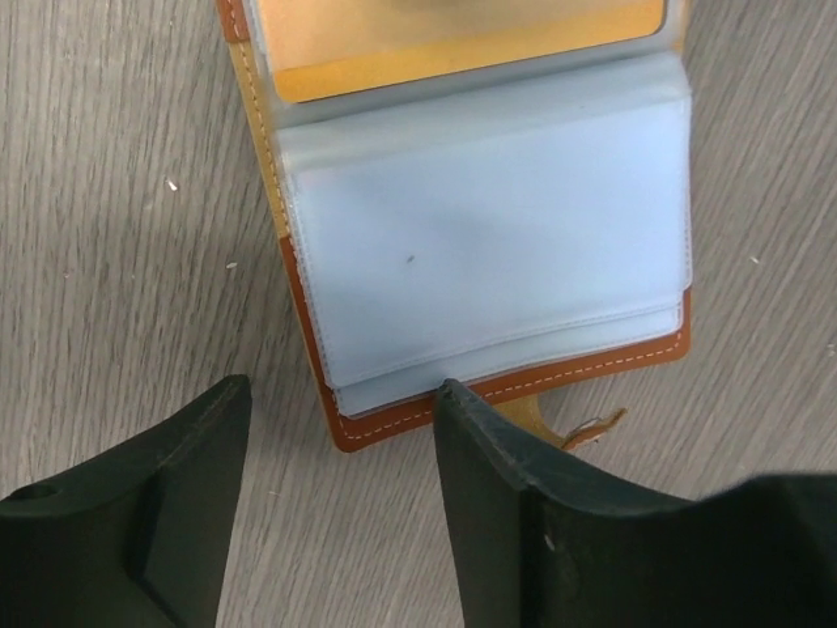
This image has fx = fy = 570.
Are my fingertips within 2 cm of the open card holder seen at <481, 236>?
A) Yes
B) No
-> B)
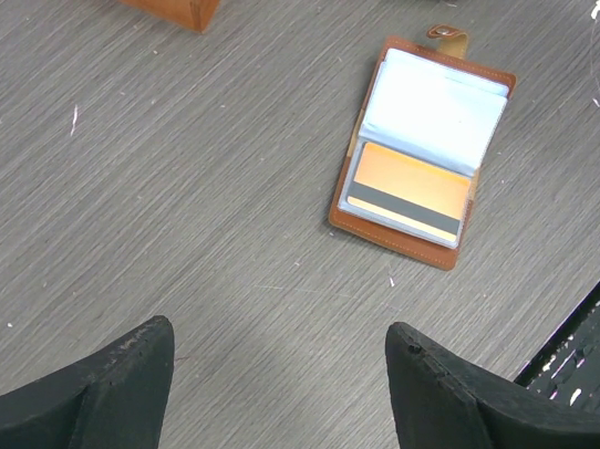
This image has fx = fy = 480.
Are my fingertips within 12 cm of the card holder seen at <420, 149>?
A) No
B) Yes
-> A)
